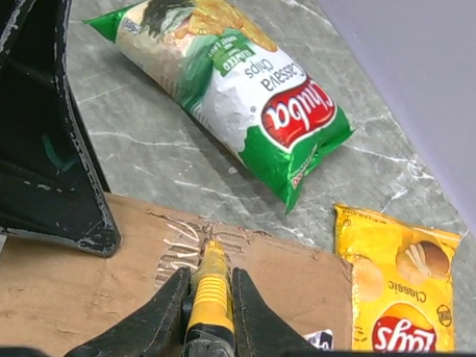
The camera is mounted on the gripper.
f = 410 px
1. what length is the green chip bag located at x=195, y=43
Reply in plain English.
Somewhere around 232 mm.
2. the green chip bag located at x=195, y=43 how wide
Reply in plain English.
That'd be about 114 mm.
